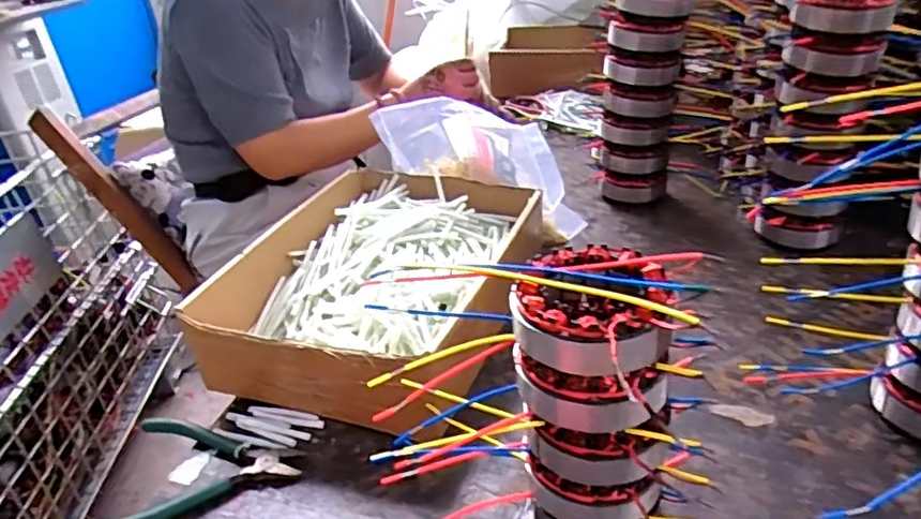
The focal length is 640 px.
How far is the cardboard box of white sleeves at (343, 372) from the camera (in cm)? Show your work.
Edge pixels: (176, 310), (505, 310)
Real size ≈ 33.5 cm
Size in pixels = 505 - 176 = 329 px
Depth = focal length × real size / size in pixels = 640 × 33.5 / 329 = 65.2 cm
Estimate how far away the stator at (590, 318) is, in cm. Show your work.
Edge pixels: (508, 299), (674, 300)
Real size ≈ 9.1 cm
Size in pixels = √((674 - 508)² + (300 - 299)²) = 166 px
Depth = focal length × real size / size in pixels = 640 × 9.1 / 166 = 35.1 cm
